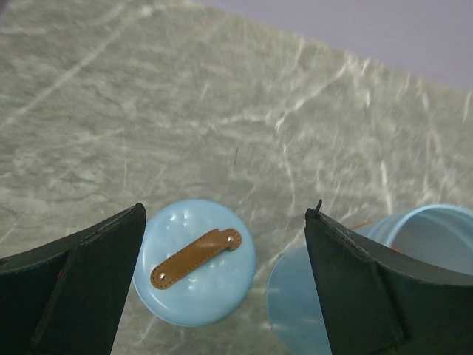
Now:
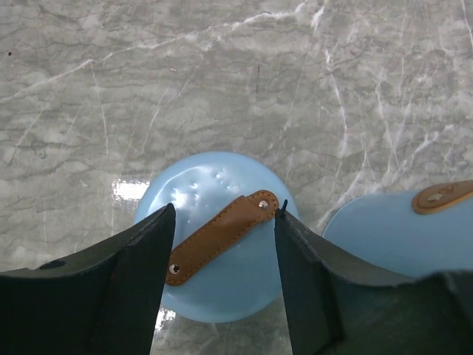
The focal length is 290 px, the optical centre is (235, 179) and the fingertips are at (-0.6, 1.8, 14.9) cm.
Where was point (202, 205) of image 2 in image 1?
[188, 231]
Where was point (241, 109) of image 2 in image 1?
[222, 174]
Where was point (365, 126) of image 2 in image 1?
[307, 197]
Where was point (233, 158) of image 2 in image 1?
[213, 205]
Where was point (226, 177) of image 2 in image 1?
[207, 216]
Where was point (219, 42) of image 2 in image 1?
[212, 129]
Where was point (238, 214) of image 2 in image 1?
[213, 241]
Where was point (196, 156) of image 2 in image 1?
[187, 201]
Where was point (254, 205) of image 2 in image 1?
[224, 237]
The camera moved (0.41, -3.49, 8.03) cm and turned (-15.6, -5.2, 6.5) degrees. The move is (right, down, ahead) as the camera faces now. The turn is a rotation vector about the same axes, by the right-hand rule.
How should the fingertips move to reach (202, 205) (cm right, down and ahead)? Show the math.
In image 1: (188, 231)
Lens distortion: small
Corrected for the turn = (188, 231) rotated by (15.6, 5.2, -6.5) degrees = (217, 155)
Parallax in y = 155 - 205 = -50 px
Pixels from centre = 155 - 179 = -24 px
Depth = (focal length * move down - pixels from centre * move ahead) / parallax = (290 * (-3.49) - (-24) * 8.03) / (-50) = (-1012.1 - (-192.72)) / (-50) = -819.38 / (-50) = 16.4 cm
Right of the camera = (x - centre x) * depth / focal length = (202 - 235) * 16.4 / 290 = -1.9 cm
Down from the camera = (y - centre y) * depth / focal length = (205 - 179) * 16.4 / 290 = 1.5 cm
From the fingertips = (right, down, depth) - fingertips = (-1.9, 1.5, 16.4) - (-0.6, 1.8, 14.9) = (-1.3, -0.3, 1.5) cm
Would the fingertips close on that exact spot? maybe
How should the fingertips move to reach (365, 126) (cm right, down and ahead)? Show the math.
In image 1: (307, 197)
Lens distortion: small
Corrected for the turn = (307, 197) rotated by (15.6, 5.2, -6.5) degrees = (335, 106)
Parallax in x = 335 - 365 = -30 px
Pixels from centre = 335 - 235 = 100 px
Depth = (focal length * move right - pixels from centre * move ahead) / parallax = (290 * 0.41 - 100 * 8.03) / (-30) = (118.9 - 803) / (-30) = -684.1 / (-30) = 22.8 cm
Right of the camera = (x - centre x) * depth / focal length = (365 - 235) * 22.8 / 290 = 10.2 cm
Down from the camera = (y - centre y) * depth / focal length = (126 - 179) * 22.8 / 290 = -4.2 cm
From the fingertips = (right, down, depth) - fingertips = (10.2, -4.2, 22.8) - (-0.6, 1.8, 14.9) = (10.8, -6.0, 7.9) cm
Would the fingertips close on that exact spot? no
